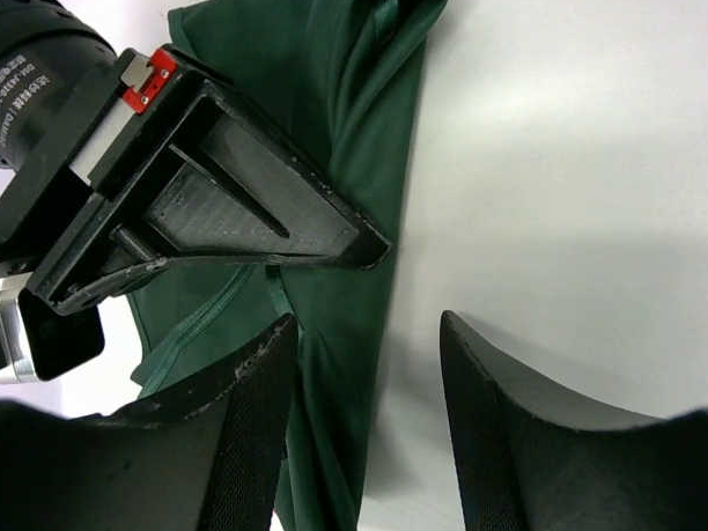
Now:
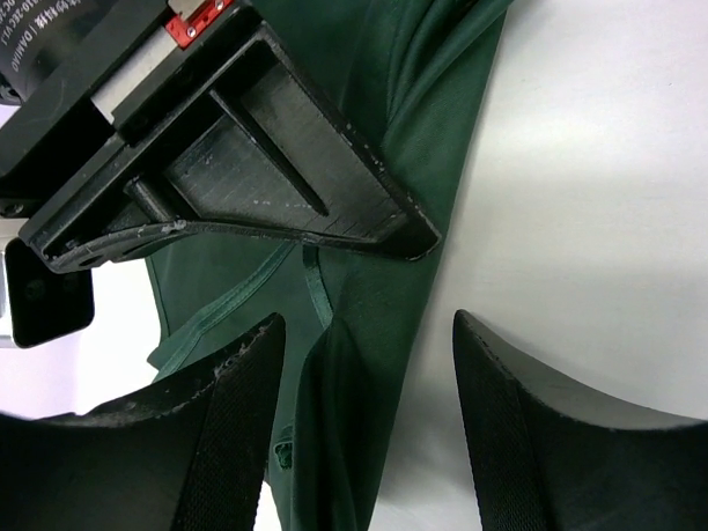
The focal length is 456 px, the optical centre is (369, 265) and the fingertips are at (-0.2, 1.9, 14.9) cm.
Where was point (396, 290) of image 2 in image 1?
[356, 296]
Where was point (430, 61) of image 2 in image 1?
[362, 90]
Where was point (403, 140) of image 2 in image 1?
[347, 162]
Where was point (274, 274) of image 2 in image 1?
[242, 288]
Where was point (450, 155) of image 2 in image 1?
[391, 171]
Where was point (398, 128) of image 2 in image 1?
[341, 152]
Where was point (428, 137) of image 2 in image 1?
[369, 157]
